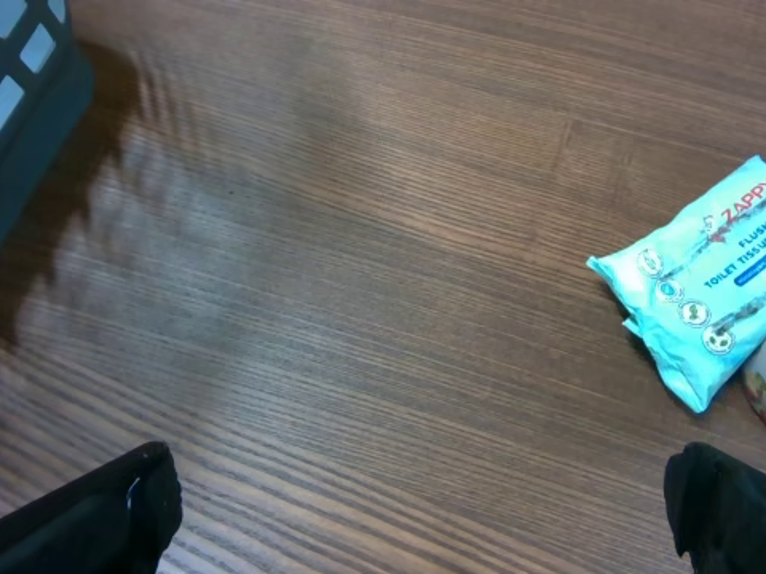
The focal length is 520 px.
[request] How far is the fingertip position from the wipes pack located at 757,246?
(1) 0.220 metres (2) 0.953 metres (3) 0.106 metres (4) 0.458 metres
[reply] 1
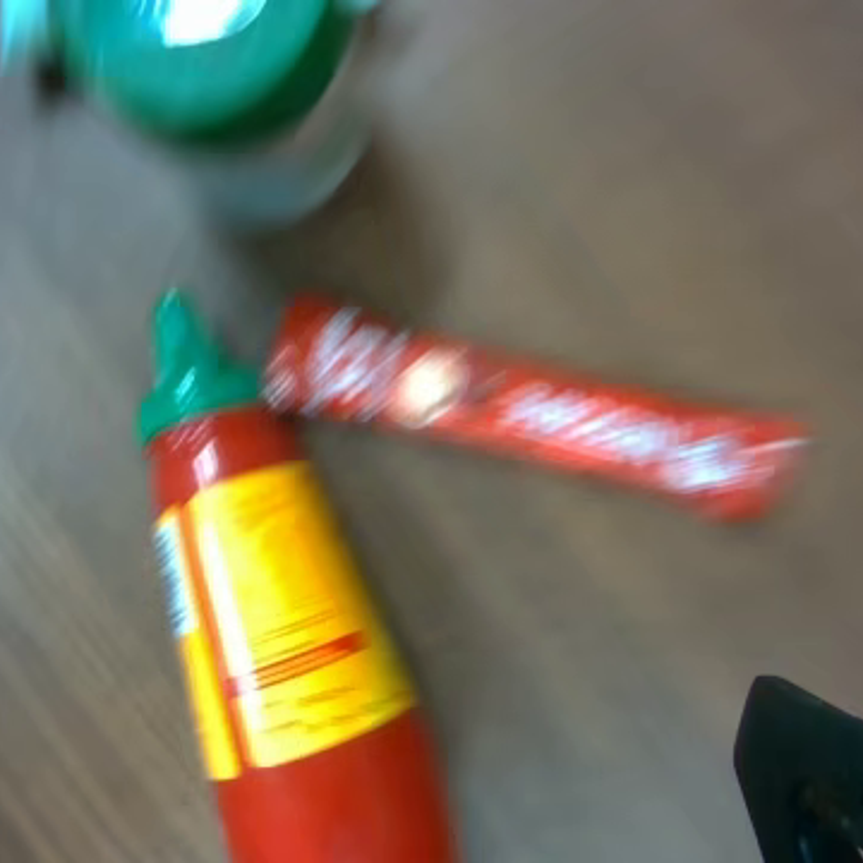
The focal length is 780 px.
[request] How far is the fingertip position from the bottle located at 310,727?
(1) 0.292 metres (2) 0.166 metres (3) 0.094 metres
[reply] 3
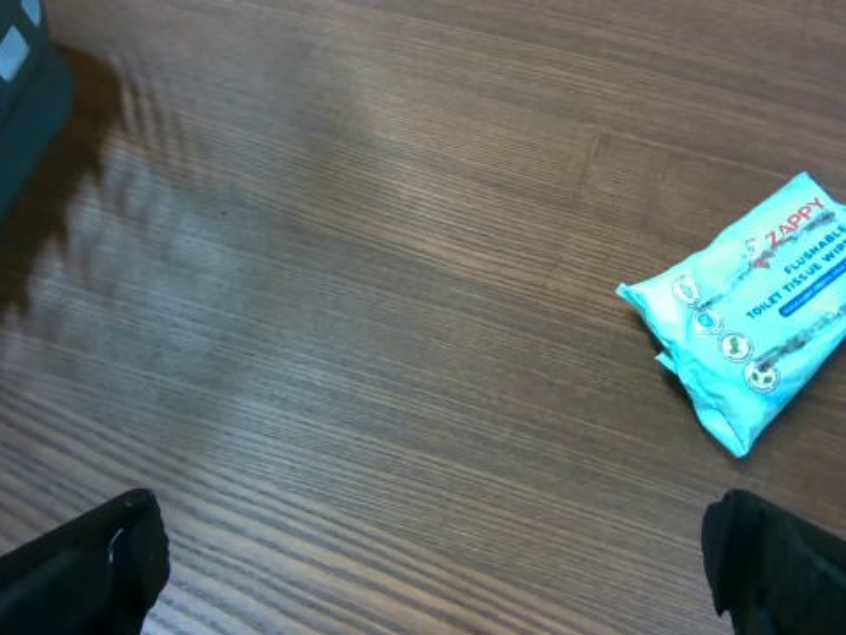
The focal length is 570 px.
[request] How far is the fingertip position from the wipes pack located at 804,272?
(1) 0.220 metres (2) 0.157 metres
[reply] 1
